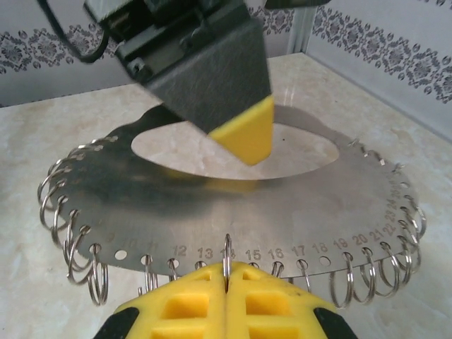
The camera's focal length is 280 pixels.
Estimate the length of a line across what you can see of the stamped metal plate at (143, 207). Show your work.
Real span ≈ 16.9 cm
Edge pixels: (63, 186), (415, 194)
Apparent span = √((415 - 63)² + (194 - 186)²) = 352 px
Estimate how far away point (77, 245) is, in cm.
10.4
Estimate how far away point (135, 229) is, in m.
0.11
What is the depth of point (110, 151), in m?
0.14
